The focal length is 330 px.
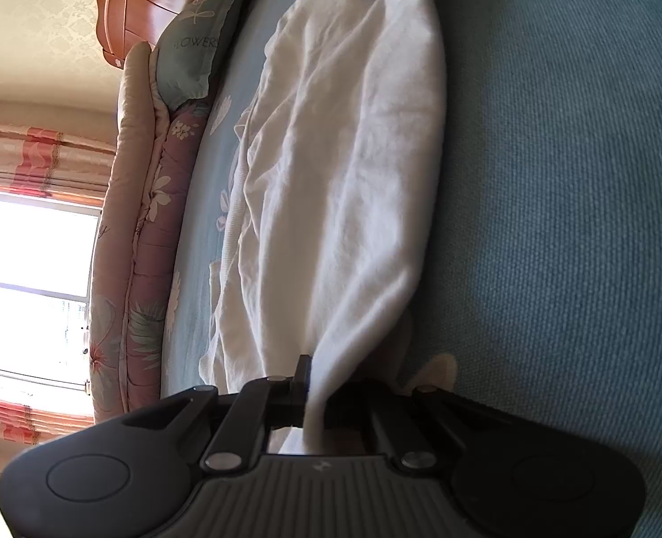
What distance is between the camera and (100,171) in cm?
181.7

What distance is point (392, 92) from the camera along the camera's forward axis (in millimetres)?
123

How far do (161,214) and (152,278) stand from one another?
0.16 metres

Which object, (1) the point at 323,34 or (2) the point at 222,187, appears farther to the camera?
(2) the point at 222,187

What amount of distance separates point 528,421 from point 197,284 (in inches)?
17.69

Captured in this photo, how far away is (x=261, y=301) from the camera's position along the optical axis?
179 mm

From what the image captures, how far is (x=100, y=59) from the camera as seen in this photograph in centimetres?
121.3

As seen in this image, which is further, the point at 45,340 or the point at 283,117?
the point at 45,340

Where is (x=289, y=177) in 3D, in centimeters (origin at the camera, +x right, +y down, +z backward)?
(-2.3, -5.1, -17.8)

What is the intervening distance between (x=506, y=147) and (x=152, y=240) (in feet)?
2.67

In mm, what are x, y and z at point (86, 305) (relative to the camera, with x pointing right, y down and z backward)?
(-1787, 241, -1947)

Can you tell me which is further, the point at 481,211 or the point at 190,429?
the point at 481,211

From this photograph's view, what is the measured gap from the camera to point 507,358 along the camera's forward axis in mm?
81

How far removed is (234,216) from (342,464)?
9.48 inches

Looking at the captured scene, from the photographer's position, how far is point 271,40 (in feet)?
0.96

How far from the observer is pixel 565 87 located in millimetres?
70

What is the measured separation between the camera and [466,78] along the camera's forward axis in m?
0.10

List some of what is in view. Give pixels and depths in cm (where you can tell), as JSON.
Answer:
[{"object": "pillow", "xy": [191, 51], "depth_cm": 62.3}, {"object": "blue bed", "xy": [569, 207], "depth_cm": 7.0}, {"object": "wooden headboard", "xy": [119, 24]}, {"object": "white shirt", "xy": [343, 175]}]
